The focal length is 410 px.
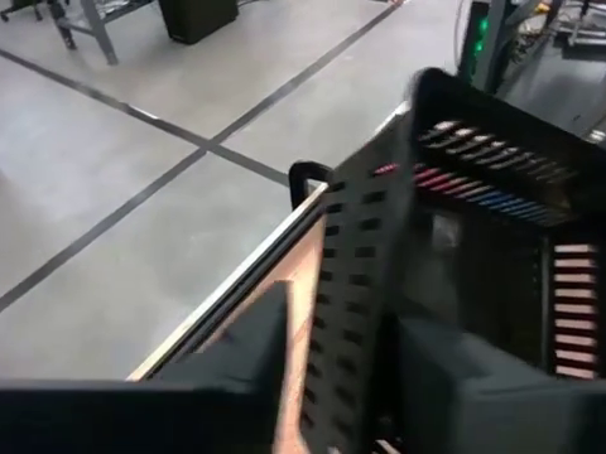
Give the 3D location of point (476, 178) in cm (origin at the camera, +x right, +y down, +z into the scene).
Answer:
(6.5, -1.8, 15.5)

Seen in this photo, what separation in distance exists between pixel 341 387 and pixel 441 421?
0.032 metres

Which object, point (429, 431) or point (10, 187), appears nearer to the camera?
point (429, 431)

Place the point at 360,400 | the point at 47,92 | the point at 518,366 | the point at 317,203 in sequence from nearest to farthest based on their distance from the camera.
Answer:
the point at 518,366, the point at 360,400, the point at 317,203, the point at 47,92

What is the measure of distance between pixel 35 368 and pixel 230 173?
121.3 centimetres

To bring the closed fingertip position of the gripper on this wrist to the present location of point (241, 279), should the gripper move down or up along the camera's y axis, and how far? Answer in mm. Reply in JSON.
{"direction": "down", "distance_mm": 51}

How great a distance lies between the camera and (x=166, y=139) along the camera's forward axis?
243.7 cm

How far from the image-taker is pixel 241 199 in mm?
1998

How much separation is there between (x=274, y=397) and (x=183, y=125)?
2639 mm

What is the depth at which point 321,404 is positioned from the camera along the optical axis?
0.098 meters

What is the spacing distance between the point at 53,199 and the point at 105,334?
999 mm

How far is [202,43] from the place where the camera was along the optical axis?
3.334 meters

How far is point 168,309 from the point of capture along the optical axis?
1.595 meters

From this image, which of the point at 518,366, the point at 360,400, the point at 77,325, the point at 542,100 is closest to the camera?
the point at 518,366

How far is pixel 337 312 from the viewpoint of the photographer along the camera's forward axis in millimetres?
100

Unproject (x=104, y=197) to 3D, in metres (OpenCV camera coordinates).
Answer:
(-1.039, -0.155, 2.112)

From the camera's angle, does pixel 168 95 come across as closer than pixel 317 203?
No

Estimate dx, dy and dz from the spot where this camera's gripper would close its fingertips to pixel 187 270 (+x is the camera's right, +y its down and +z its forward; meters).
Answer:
(-0.497, 0.164, 1.610)

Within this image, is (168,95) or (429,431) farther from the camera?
(168,95)

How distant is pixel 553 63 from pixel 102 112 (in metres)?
2.748

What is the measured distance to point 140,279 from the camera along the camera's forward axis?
1712 mm

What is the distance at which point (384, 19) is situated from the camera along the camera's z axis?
3.278 meters

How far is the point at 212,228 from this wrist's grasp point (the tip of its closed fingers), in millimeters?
1824

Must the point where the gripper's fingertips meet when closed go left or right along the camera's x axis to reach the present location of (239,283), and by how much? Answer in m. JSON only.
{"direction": "left", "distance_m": 0.095}

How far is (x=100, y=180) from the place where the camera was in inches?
86.97

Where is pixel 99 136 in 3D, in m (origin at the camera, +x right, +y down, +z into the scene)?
(-1.272, -0.563, 2.520)

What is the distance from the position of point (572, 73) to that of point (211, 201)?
6.512 ft
